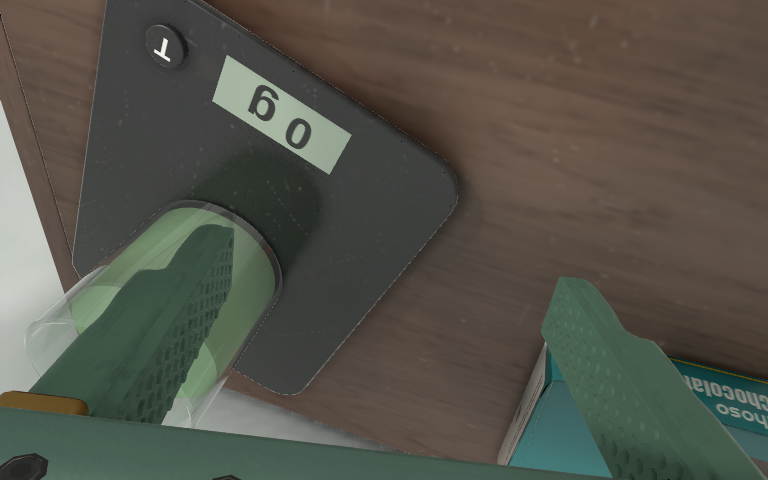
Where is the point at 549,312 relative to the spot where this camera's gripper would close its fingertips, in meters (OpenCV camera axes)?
(0.046, 0.009, 0.002)

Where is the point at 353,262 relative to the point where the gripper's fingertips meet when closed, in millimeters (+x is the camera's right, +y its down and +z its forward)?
(-19, -1, 110)

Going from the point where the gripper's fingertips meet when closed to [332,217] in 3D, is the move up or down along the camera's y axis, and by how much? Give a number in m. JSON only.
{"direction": "up", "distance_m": 0.023}

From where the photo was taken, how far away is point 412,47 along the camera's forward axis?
208mm

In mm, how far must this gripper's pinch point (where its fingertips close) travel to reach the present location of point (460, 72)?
102

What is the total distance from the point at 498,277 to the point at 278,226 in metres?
0.115

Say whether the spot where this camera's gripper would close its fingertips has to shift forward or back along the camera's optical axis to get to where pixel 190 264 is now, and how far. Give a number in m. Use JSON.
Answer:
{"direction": "back", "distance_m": 0.031}

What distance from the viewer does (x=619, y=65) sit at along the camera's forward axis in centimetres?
19.2

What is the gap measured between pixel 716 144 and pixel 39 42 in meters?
0.310

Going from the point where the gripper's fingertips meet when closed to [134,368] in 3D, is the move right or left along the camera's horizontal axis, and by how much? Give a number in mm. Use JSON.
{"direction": "left", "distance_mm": 46}

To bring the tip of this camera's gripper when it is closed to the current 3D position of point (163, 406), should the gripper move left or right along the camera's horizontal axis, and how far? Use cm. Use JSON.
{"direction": "left", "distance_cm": 4.6}

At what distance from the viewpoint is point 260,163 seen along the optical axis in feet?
0.791

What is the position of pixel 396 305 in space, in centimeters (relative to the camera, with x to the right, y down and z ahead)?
(0.7, 3.8, 29.8)

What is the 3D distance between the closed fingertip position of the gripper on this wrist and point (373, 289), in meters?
0.119

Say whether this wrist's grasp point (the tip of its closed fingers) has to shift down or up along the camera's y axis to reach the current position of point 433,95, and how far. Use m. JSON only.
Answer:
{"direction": "up", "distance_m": 0.073}

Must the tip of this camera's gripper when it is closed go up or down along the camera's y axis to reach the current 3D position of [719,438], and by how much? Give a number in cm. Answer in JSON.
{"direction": "down", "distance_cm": 2.4}

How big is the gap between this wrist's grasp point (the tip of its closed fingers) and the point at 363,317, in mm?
137

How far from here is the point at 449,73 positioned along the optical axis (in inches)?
8.29

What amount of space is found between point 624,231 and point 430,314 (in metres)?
0.113

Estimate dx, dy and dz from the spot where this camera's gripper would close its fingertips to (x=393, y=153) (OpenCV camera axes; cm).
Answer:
(0.1, -4.9, 6.7)
